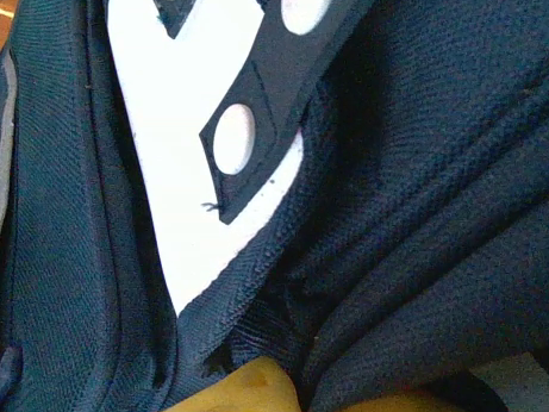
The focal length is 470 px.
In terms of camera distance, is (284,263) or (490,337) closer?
(490,337)

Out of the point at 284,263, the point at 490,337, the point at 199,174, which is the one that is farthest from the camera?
the point at 199,174

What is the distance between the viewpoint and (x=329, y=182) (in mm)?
72

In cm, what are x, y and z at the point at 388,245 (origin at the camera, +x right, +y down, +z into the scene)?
(1.6, 0.6, 6.5)

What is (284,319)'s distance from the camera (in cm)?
8.4

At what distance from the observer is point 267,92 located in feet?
0.25

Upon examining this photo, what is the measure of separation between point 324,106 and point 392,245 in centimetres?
2.3

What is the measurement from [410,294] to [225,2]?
7.0 cm

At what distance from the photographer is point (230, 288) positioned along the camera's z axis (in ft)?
0.28

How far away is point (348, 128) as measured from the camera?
0.234 feet

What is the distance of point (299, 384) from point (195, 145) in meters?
0.06

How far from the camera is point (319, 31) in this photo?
66mm

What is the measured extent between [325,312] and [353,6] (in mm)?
47

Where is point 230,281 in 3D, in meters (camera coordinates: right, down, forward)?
(-0.008, 0.014, 0.085)

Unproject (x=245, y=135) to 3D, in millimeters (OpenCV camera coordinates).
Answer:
(-5, -12, 82)

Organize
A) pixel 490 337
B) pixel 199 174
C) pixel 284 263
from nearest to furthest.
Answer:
pixel 490 337
pixel 284 263
pixel 199 174

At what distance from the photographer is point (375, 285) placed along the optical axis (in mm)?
66

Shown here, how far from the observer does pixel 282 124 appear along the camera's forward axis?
0.07m

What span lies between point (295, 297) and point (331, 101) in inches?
1.27

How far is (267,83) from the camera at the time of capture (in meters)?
0.08

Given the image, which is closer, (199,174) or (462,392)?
(462,392)

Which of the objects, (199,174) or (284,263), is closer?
(284,263)
